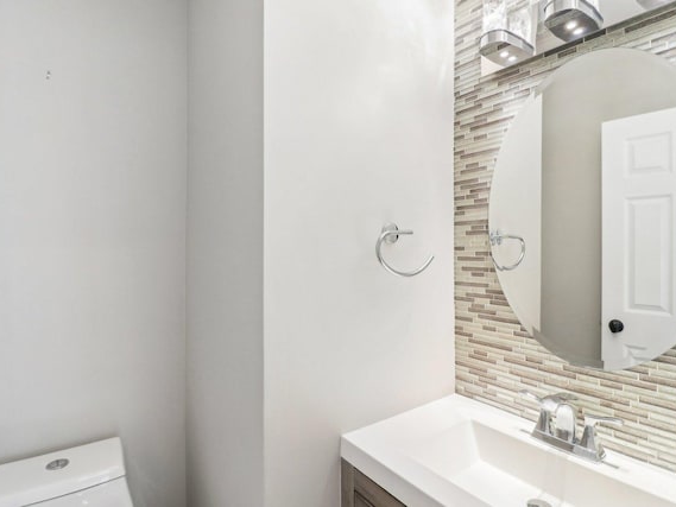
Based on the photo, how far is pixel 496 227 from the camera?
118 cm

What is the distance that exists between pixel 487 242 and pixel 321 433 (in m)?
0.73

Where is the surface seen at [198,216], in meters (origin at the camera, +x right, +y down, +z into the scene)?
(-0.51, -0.13, 1.47)

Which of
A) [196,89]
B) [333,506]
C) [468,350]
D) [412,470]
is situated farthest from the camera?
[196,89]

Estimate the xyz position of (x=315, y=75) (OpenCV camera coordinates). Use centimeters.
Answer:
(-6, -45, 101)

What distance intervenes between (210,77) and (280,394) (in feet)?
3.43

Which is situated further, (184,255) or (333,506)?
(184,255)

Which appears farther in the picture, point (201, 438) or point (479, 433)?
point (201, 438)

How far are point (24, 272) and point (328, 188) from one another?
1077 millimetres

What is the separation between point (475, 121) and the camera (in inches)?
49.4

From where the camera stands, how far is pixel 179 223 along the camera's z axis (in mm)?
1614

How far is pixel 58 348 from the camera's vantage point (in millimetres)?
1394

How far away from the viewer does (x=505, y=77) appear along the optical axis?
3.83 ft

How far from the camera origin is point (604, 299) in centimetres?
96

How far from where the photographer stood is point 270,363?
955 millimetres

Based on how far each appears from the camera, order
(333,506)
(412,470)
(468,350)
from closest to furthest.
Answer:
(412,470), (333,506), (468,350)

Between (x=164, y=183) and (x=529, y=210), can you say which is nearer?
(x=529, y=210)

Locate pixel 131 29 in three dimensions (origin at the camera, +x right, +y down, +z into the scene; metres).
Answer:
(-0.77, -0.84, 1.52)

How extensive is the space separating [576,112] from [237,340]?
1.08m

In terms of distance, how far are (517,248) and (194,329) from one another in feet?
3.81

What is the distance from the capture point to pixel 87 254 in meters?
1.44

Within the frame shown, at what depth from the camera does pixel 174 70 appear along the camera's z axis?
1603mm

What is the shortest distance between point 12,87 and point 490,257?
1.61 m
